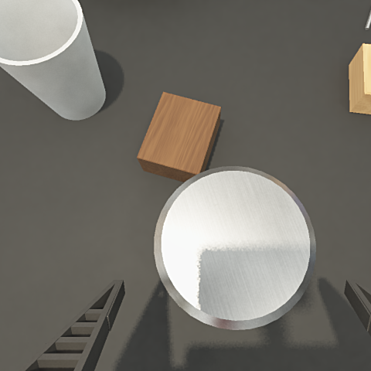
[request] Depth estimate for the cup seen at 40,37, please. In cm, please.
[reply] 26 cm
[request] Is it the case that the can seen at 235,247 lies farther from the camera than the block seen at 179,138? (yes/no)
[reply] No
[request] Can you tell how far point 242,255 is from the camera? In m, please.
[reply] 0.13 m
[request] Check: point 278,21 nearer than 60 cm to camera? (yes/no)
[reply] Yes
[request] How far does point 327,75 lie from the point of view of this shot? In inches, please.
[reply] 11 in
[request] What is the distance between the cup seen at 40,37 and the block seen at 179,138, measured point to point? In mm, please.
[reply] 140 mm
